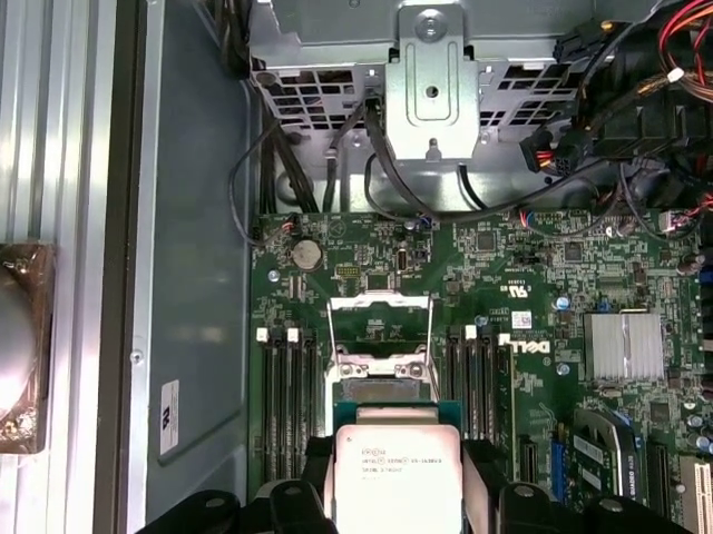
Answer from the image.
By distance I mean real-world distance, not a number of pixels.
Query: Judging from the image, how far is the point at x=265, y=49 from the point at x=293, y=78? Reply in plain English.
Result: Somewhere around 21 millimetres.
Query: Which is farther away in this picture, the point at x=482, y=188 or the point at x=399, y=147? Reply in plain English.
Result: I think the point at x=482, y=188.
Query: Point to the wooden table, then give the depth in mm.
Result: I can't answer that: there isn't a wooden table in the photo.
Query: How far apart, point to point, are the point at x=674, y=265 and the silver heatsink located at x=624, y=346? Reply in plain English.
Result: Estimated: 67 millimetres.
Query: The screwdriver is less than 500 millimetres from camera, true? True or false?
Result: I can't answer that: there isn't a screwdriver in the photo.
